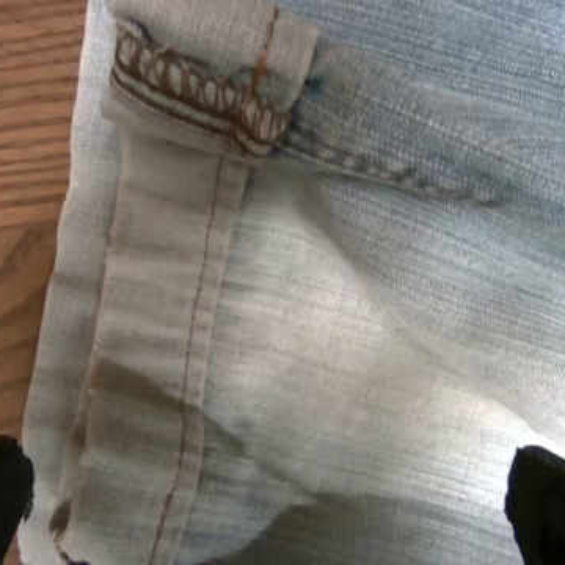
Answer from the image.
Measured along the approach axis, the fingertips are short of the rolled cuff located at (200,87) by 0.076 meters.
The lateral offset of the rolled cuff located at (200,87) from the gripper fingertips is 0.018 meters to the left.
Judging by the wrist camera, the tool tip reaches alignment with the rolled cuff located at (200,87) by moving up.
